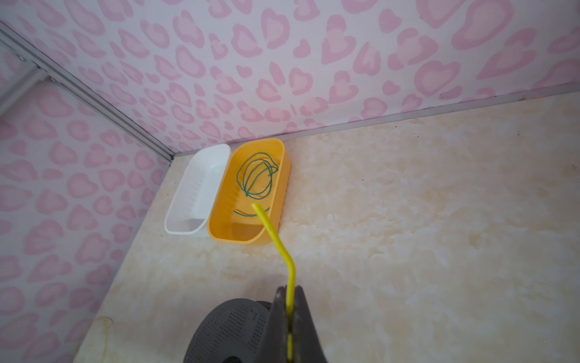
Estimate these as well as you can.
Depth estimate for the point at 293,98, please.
Roughly 50.4 centimeters from the viewpoint.

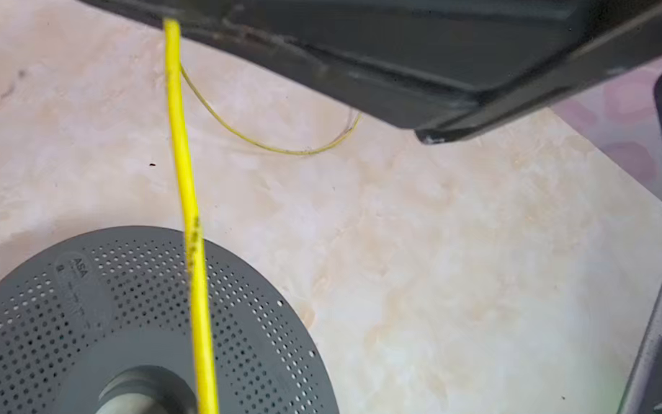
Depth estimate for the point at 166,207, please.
Roughly 35.0 centimeters from the viewpoint.

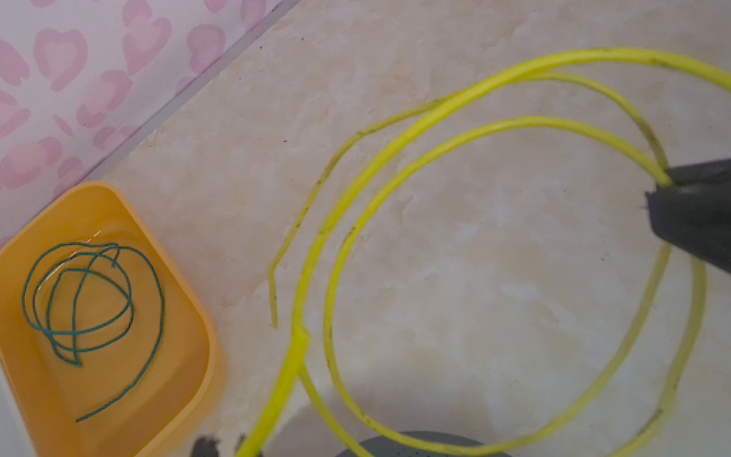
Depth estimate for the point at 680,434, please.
Roughly 39.4 centimeters from the viewpoint.

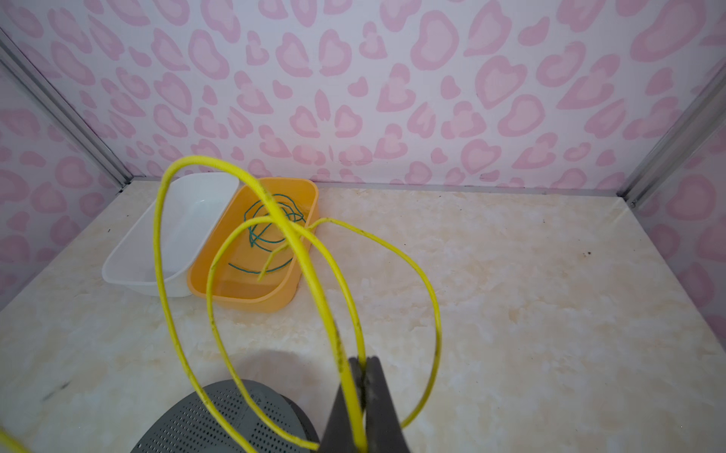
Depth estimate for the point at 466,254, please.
Roughly 43.4 centimeters from the viewpoint.

